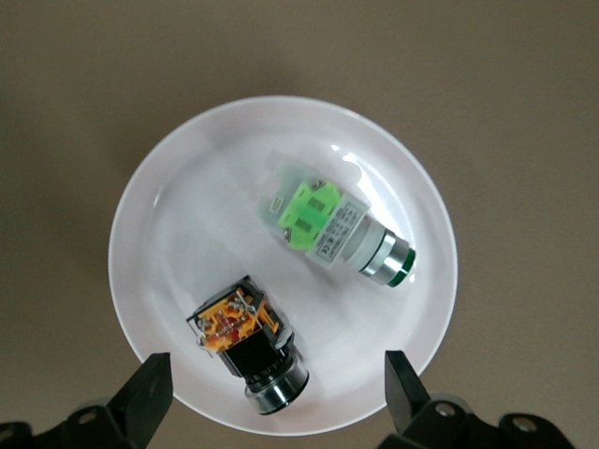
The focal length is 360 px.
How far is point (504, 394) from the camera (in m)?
0.213
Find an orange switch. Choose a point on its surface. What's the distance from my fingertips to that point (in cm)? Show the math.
Where the fingertips would meet: at (277, 357), depth ~ 16.4 cm
Orange switch: at (245, 341), depth ~ 18.4 cm
Ahead = object depth - fingertip depth = 18.4 - 16.4 = 2.0 cm
Right of the fingertips ~ -1.8 cm
Down from the fingertips ~ -0.1 cm
Straight-line distance = sqrt(ahead**2 + right**2 + down**2) = sqrt(2.0**2 + (-1.8)**2 + (-0.1)**2) = 2.7 cm
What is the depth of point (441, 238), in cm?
18.6
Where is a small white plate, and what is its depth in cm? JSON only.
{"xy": [140, 206], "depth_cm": 19.4}
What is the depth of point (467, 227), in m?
0.200
